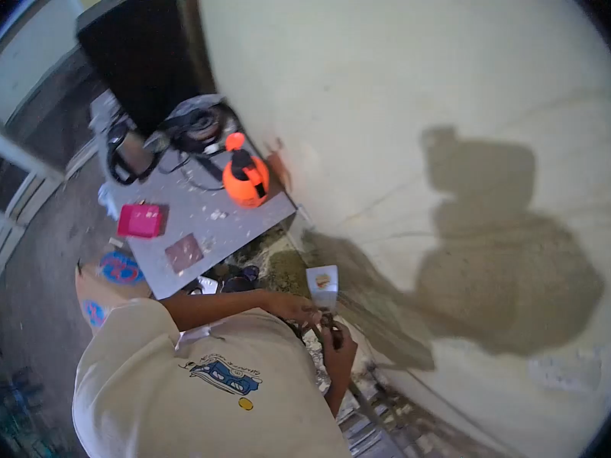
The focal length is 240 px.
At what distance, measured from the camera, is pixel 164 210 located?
723 mm

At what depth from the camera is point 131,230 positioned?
704 mm

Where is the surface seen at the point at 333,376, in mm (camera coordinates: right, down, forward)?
(59, 294, 399)

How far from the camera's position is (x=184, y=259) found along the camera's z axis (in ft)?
2.39

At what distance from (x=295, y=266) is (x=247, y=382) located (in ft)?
3.99

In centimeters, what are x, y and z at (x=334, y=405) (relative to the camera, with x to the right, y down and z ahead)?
(6.4, 36.5, 38.2)

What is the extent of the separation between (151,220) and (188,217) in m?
0.15

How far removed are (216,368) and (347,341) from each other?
29.5 cm

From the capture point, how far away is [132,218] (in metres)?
0.71

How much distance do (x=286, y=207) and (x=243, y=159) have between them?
32.0 centimetres

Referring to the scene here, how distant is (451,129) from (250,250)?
4.326 ft

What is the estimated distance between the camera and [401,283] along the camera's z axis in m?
0.46

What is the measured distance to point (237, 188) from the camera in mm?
649

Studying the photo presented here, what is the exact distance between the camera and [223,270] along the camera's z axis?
126.7cm

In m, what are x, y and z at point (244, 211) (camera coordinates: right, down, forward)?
(-0.209, -0.062, 0.792)

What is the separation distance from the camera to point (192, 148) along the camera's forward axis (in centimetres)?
78.1

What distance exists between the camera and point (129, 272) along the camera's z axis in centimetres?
74.7
